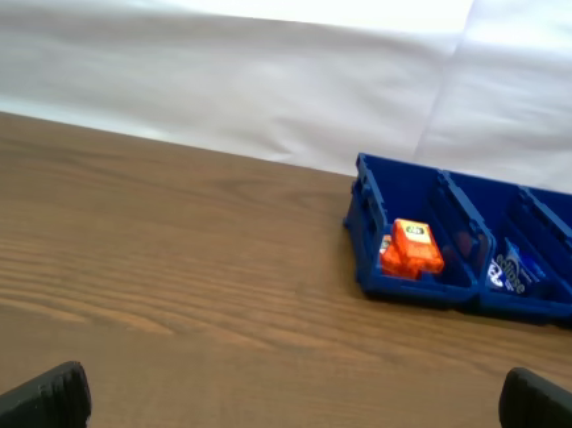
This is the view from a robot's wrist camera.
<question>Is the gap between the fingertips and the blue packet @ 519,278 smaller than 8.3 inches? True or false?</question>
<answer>false</answer>
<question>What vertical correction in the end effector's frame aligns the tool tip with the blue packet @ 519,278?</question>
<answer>down: 6.3 inches</answer>
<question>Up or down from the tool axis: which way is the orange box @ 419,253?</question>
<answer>down</answer>
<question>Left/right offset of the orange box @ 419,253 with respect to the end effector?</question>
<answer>right: 4.2 inches</answer>
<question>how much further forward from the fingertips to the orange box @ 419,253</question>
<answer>11.3 inches</answer>
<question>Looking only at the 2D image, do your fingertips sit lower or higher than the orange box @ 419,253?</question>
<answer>lower</answer>
